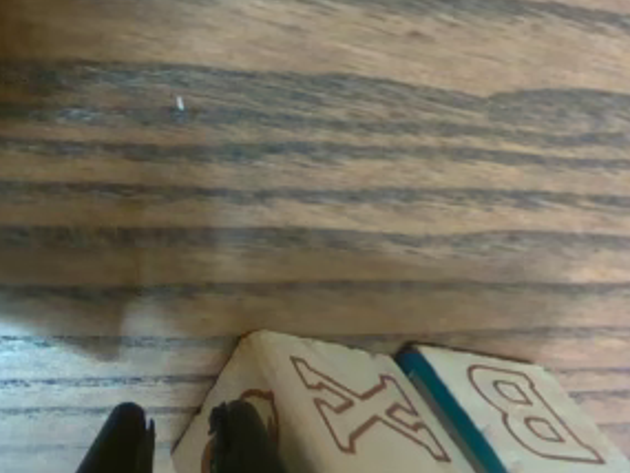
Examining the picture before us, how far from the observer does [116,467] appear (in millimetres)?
74

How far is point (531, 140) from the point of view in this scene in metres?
0.11

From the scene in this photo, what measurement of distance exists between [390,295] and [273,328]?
0.064ft

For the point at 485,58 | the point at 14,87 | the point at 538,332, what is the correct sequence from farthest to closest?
the point at 538,332
the point at 485,58
the point at 14,87

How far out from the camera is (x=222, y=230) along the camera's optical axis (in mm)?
98

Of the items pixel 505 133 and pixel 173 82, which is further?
pixel 505 133

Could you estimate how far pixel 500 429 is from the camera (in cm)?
11.1

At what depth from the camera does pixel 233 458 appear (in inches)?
3.10

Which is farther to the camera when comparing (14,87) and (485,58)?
(485,58)

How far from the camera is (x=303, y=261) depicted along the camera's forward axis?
0.11 m

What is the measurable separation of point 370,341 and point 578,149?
0.04 meters

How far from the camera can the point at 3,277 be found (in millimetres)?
88

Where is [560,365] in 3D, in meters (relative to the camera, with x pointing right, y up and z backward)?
(0.044, -0.024, -0.146)

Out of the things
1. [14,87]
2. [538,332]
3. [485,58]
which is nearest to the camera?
[14,87]

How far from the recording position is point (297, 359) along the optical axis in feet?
0.36

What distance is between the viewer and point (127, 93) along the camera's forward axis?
0.267ft

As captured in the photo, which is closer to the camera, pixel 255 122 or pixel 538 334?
pixel 255 122

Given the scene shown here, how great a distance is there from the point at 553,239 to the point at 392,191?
0.03 m

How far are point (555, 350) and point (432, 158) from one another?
0.06 m

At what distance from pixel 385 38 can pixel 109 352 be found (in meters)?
0.06

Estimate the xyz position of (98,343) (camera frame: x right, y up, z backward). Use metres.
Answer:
(-0.031, -0.015, -0.100)

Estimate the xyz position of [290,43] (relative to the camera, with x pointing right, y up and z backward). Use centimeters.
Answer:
(-0.3, 2.3, -8.7)

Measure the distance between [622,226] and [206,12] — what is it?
8.3cm
